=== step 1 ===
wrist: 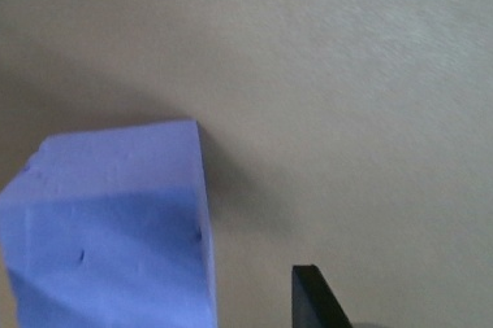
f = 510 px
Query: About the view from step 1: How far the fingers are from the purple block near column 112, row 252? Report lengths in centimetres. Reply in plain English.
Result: The gap from the gripper tips to the purple block near column 112, row 252 is around 3.1 centimetres.
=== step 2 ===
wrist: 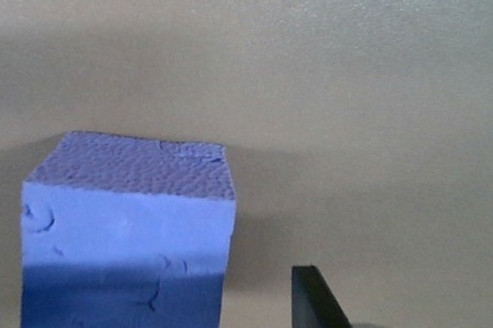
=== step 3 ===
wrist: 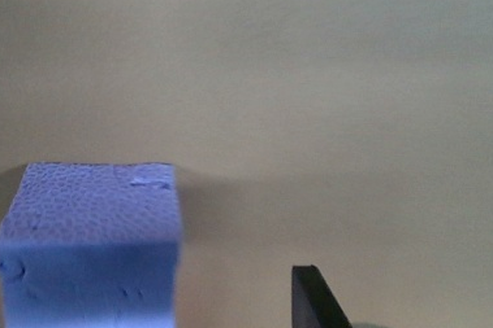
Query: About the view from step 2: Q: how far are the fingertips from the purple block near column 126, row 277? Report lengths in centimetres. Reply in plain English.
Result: The purple block near column 126, row 277 sits 3.0 centimetres from the gripper's fingertips.
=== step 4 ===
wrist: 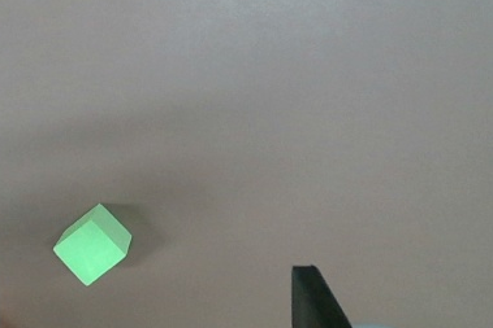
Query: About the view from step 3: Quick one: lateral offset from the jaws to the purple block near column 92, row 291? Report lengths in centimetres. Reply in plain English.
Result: Centering the tool tip on the purple block near column 92, row 291 calls for a sideways translation of 1.6 centimetres to the left.
